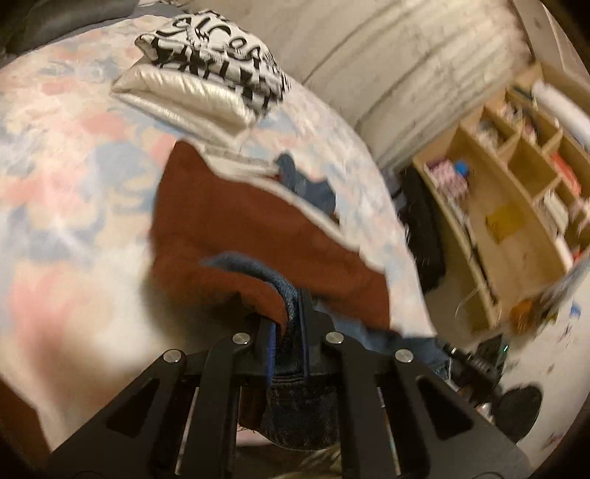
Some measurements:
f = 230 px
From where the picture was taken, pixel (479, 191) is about 1.303 m away.
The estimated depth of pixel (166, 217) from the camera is 0.249 m.
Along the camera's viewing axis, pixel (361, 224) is 0.734 m out.
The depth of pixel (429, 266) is 1.290 m.
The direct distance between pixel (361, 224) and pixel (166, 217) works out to 0.622 m.
